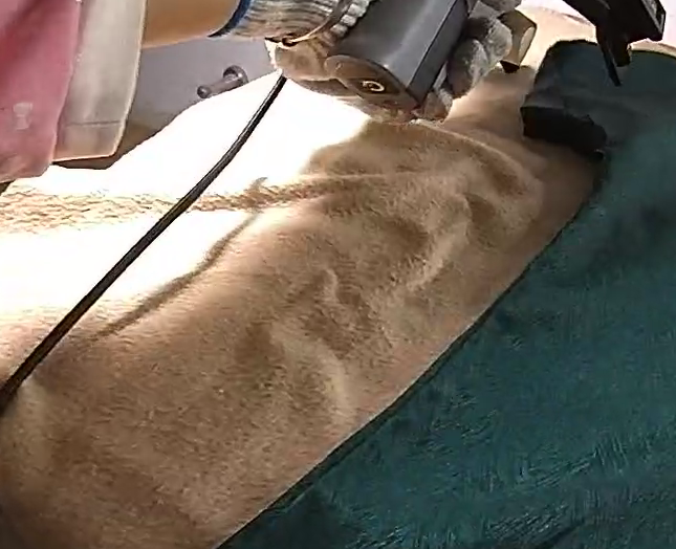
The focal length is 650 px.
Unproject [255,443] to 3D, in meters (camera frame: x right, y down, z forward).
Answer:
(-0.021, 0.043, 0.160)

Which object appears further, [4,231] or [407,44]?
[4,231]

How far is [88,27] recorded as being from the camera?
0.14 m

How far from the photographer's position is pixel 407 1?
0.21 meters

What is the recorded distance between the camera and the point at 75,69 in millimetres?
140

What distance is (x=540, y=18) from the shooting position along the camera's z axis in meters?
0.48

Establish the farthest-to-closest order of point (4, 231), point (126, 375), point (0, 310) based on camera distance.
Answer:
point (4, 231) → point (0, 310) → point (126, 375)

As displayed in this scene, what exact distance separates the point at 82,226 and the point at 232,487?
0.15m

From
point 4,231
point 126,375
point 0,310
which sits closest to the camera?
point 126,375

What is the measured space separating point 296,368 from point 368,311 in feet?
0.10

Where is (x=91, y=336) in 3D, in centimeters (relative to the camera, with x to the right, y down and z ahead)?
(-8.0, 1.9, 19.8)

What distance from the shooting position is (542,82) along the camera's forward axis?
337mm

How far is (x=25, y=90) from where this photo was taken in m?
0.13

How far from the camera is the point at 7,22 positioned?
0.12 metres

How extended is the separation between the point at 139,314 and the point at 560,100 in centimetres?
23.8

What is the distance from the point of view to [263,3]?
0.18 m

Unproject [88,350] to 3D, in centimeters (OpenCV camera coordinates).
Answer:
(-8.0, 2.3, 19.3)

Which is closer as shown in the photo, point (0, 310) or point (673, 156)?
point (0, 310)

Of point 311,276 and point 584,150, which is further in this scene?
point 584,150

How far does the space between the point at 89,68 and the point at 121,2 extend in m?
0.02

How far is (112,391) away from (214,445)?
0.04m

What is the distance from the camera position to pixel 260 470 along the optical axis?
6.05 inches

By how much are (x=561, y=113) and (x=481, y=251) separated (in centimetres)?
11.8
